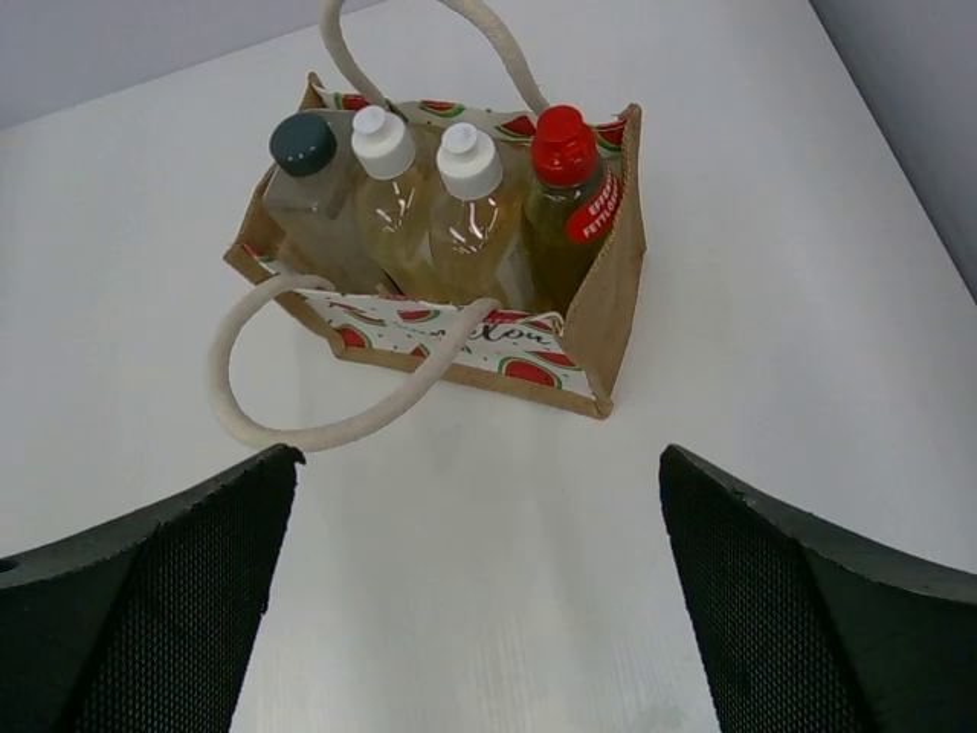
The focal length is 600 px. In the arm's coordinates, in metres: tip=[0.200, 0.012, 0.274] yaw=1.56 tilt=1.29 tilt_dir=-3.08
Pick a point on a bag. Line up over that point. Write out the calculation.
Bag: pixel (554, 359)
Where the gripper would land: (573, 560)
Offset right in the picture ≈ 0.004 m
Offset up in the picture ≈ 0.102 m
Picture right, in the arm's axes = (cos(yaw), sin(yaw)) = (cos(1.56), sin(1.56)) = (0.011, 1.000)
Picture up, in the arm's axes = (-sin(yaw), cos(yaw)) = (-1.000, 0.011)
Move = offset right × picture right + offset up × picture up = 0.004 × (0.011, 1.000) + 0.102 × (-1.000, 0.011) = (-0.102, 0.005) m
New position = tip + move = (0.200, 0.012) + (-0.102, 0.005) = (0.098, 0.017) m
Distance to move = √((-0.102)² + 0.005²) = 0.102 m
Lined up before the move (within 0.02 m)? 0.102 ≥ 0.02, so no
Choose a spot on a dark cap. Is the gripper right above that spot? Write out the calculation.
Dark cap: pixel (303, 141)
Where the gripper would land: (573, 560)
Offset right in the picture ≈ -0.119 m
Offset up in the picture ≈ 0.205 m
Picture right, in the arm's axes = (cos(yaw), sin(yaw)) = (cos(1.56), sin(1.56)) = (0.011, 1.000)
Picture up, in the arm's axes = (-sin(yaw), cos(yaw)) = (-1.000, 0.011)
Move = offset right × picture right + offset up × picture up = -0.119 × (0.011, 1.000) + 0.205 × (-1.000, 0.011) = (-0.206, -0.117) m
New position = tip + move = (0.200, 0.012) + (-0.206, -0.117) = (-0.006, -0.105) m
Distance to move = √((-0.206)² + (-0.117)²) = 0.237 m
Lined up (within 0.02 m)? 0.237 ≥ 0.02, so no
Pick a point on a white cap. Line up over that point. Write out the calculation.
White cap: pixel (385, 151)
Where the gripper would land: (573, 560)
Offset right in the picture ≈ -0.069 m
Offset up in the picture ≈ 0.186 m
Picture right, in the arm's axes = (cos(yaw), sin(yaw)) = (cos(1.56), sin(1.56)) = (0.011, 1.000)
Picture up, in the arm's axes = (-sin(yaw), cos(yaw)) = (-1.000, 0.011)
Move = offset right × picture right + offset up × picture up = -0.069 × (0.011, 1.000) + 0.186 × (-1.000, 0.011) = (-0.187, -0.067) m
New position = tip + move = (0.200, 0.012) + (-0.187, -0.067) = (0.013, -0.055) m
Distance to move = √((-0.187)² + (-0.067)²) = 0.199 m
Lined up before the move (within 0.02 m)? 0.199 ≥ 0.02, so no
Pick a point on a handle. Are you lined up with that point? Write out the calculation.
Handle: pixel (333, 38)
Where the gripper would land: (573, 560)
Offset right in the picture ≈ -0.077 m
Offset up in the picture ≈ 0.211 m
Picture right, in the arm's axes = (cos(yaw), sin(yaw)) = (cos(1.56), sin(1.56)) = (0.011, 1.000)
Picture up, in the arm's axes = (-sin(yaw), cos(yaw)) = (-1.000, 0.011)
Move = offset right × picture right + offset up × picture up = -0.077 × (0.011, 1.000) + 0.211 × (-1.000, 0.011) = (-0.212, -0.075) m
New position = tip + move = (0.200, 0.012) + (-0.212, -0.075) = (-0.012, -0.063) m
Distance to move = √((-0.212)² + (-0.075)²) = 0.225 m
Lined up (within 0.02 m)? 0.225 ≥ 0.02, so no
